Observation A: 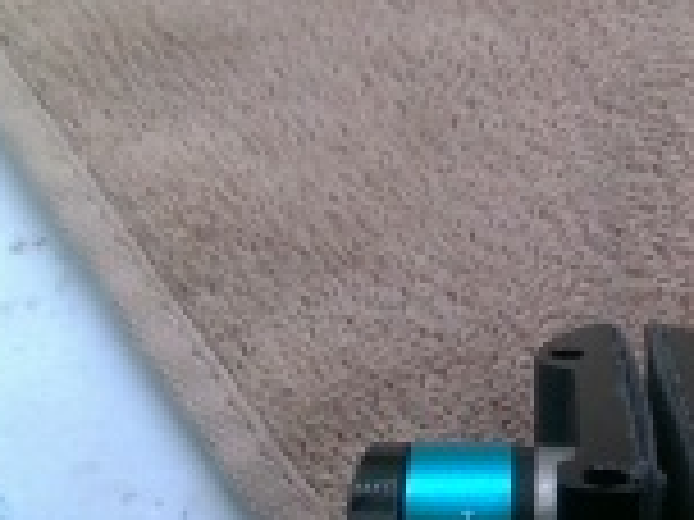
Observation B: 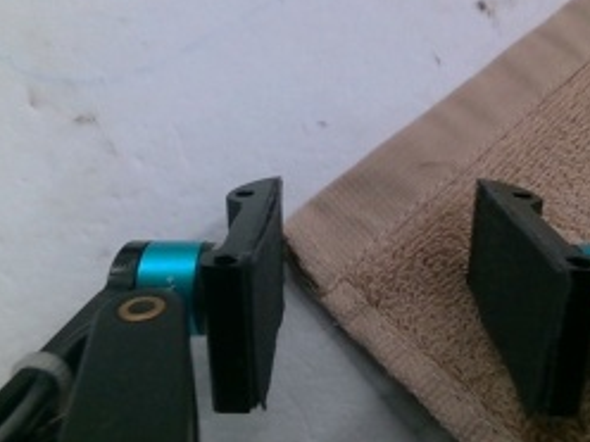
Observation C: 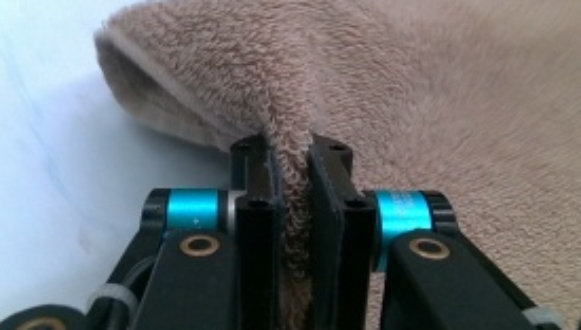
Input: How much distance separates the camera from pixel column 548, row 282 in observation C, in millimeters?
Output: 132 millimeters from the camera.
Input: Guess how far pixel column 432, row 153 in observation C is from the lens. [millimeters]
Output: 159 millimeters.
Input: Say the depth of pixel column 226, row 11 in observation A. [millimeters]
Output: Pixel column 226, row 11 in observation A sits about 158 millimeters away.
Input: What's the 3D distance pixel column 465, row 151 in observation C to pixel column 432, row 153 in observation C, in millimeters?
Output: Around 13 millimeters.
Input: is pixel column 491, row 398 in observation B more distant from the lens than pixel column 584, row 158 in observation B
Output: No
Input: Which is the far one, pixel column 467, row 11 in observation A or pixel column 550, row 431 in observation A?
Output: Pixel column 467, row 11 in observation A, it's more distant.
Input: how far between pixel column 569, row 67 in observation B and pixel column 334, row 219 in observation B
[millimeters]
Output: roughly 75 millimeters
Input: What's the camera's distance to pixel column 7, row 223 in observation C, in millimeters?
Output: 129 millimeters, roughly.
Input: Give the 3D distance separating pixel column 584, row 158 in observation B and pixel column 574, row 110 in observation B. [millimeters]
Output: I'd say 17 millimeters.
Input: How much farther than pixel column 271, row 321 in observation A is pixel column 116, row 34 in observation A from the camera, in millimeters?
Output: 30 millimeters behind.
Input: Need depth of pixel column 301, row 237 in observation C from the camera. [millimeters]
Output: Approximately 95 millimeters.
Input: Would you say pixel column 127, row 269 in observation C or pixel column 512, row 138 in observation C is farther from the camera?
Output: Pixel column 512, row 138 in observation C, I'd say.
